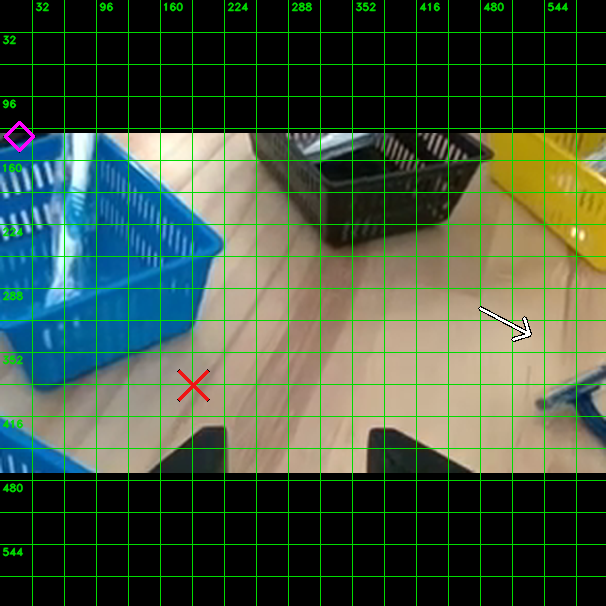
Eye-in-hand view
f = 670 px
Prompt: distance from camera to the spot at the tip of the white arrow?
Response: About 37.2 cm.

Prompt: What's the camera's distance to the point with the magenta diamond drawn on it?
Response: The camera is 48.8 cm from the point with the magenta diamond drawn on it.

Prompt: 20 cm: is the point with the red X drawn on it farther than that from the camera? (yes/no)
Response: Yes

